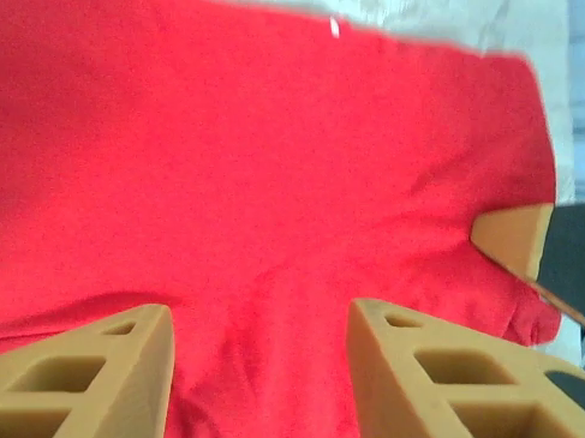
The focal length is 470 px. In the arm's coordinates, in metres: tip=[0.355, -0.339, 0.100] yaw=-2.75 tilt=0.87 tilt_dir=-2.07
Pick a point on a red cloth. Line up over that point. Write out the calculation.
Red cloth: at (106, 141)
Where the gripper would land: (102, 266)
Error right in the image: about 0.000 m
Error up in the image: about 0.040 m
Image right, in the arm's axes = (cos(yaw), sin(yaw)) = (cos(-2.75), sin(-2.75)) = (-0.924, -0.382)
Image up, in the arm's axes = (-sin(yaw), cos(yaw)) = (0.382, -0.924)
Move = error right * image right + error up * image up = 0.000 * (-0.924, -0.382) + 0.040 * (0.382, -0.924) = (0.015, -0.037) m
Goal = tip + move = (0.355, -0.339) + (0.015, -0.037) = (0.370, -0.376) m
Length of the move = sqrt(0.015^2 + (-0.037)^2) = 0.040 m
Lined up to begin with (within 0.02 m)? 0.040 >= 0.02, so no
